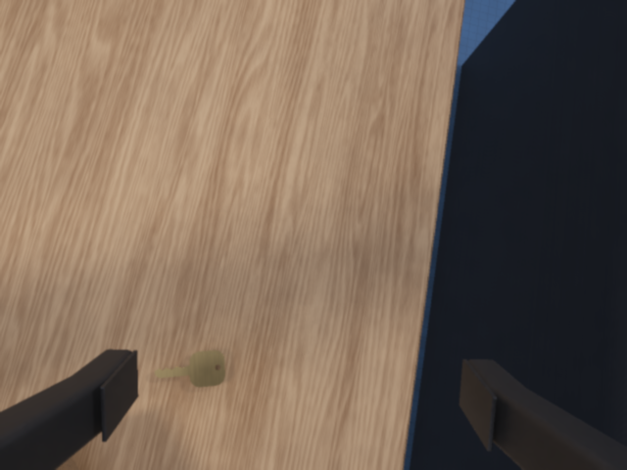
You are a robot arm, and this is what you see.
[request] What is the depth value of the point at <167, 279>? (in cm) Roughly is fine.
[reply] Around 37 centimetres
[request] Depth of the key near <200, 369> from the viewer? (in cm) Roughly is fine.
[reply] Around 36 centimetres
[request] What's the range from the camera to the point at <108, 341>? (in cm) Roughly is fine.
[reply] Around 35 centimetres
[request] Tell me the depth offset from the point at <202, 466> to the point at <607, 101>. (in cm) Roughly is fine.
[reply] Around 43 centimetres
[request] how far away is the point at <380, 164> from the camera in this shot
(in cm) Roughly is fine.
[reply] Around 41 centimetres
[request] From the camera, how far is the point at <51, 81>? (in cm) Roughly is fine.
[reply] Around 39 centimetres
[request] Find the distance between the point at <458, 337> and the camera. (in cm) Roughly is fine.
[reply] Around 112 centimetres
[request] I need the actual distance from the key near <200, 369> to the point at <108, 341>, not the on-screen one. (in cm) Roughly is fine.
[reply] Around 7 centimetres
